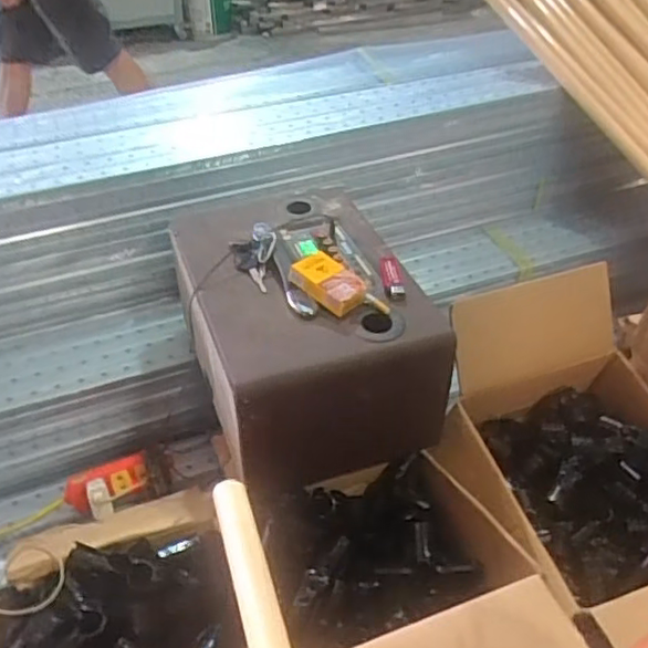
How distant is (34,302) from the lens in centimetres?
112.1

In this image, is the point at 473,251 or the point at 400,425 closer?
the point at 400,425

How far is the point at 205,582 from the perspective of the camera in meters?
0.835

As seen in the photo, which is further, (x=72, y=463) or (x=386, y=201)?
(x=386, y=201)

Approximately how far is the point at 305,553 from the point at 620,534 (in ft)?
1.441

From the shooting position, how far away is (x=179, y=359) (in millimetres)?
1107

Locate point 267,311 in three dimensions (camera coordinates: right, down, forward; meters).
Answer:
(-0.071, -0.016, 0.857)

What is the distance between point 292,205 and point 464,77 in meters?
0.596

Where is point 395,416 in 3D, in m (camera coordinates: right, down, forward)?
(0.093, 0.121, 0.907)

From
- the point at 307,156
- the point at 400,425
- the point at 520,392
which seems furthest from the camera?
the point at 307,156

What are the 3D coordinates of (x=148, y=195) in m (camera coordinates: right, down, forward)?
(-0.284, -0.209, 1.121)

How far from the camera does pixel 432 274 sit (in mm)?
1311

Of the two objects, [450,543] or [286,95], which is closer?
[450,543]

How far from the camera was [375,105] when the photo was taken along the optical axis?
4.362ft

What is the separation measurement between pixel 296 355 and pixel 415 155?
66.8cm

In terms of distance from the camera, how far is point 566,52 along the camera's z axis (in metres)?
1.570

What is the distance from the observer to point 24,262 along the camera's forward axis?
3.566 ft

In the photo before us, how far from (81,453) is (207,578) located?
0.404m

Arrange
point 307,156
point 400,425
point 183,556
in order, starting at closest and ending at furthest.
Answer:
point 183,556, point 400,425, point 307,156

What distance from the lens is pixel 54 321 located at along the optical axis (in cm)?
114.1

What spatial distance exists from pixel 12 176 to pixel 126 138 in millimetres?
198

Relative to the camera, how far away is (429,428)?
0.942 metres

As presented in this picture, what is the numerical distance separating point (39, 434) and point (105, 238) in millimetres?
331
